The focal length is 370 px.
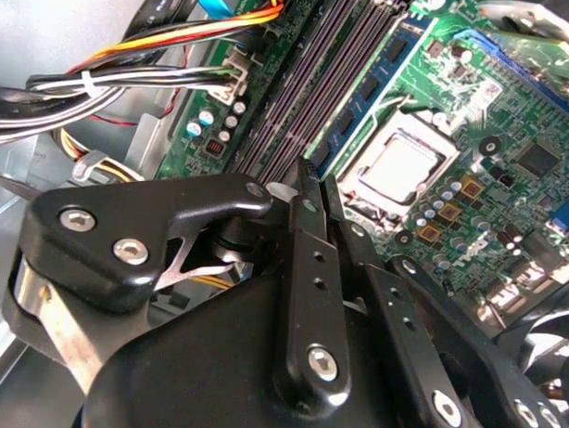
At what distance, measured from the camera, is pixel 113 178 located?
20.1 cm

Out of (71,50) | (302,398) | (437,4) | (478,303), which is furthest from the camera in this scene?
(478,303)

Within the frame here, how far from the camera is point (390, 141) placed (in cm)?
19.9

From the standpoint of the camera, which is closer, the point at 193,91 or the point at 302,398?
the point at 302,398

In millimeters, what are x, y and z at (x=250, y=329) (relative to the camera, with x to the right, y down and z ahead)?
(-7, 23, 75)

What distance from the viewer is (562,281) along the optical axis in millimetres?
208

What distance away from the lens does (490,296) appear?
0.260 meters

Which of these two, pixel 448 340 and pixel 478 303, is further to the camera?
pixel 478 303

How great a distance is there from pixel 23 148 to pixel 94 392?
150mm

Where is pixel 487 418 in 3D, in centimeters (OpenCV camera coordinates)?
(4.6, 4.6, 8.3)

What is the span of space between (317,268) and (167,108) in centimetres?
15.5

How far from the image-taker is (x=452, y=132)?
0.655ft

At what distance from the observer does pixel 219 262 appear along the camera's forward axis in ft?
0.366

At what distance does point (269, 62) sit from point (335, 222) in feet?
0.306

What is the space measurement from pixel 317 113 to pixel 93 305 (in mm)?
150

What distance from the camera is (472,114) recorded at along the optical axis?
195 mm

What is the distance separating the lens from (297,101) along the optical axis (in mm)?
190

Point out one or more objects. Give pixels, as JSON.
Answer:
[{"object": "cables", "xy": [128, 81]}]
